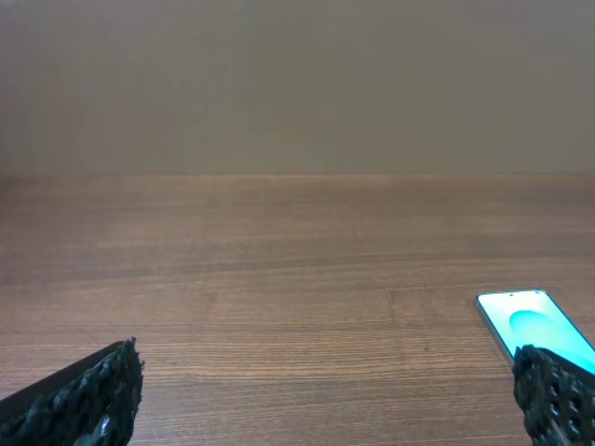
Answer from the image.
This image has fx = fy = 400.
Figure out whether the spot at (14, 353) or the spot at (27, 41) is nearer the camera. The spot at (14, 353)
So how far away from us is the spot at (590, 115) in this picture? 0.565 metres
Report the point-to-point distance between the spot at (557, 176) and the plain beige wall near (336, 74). 0.384 metres
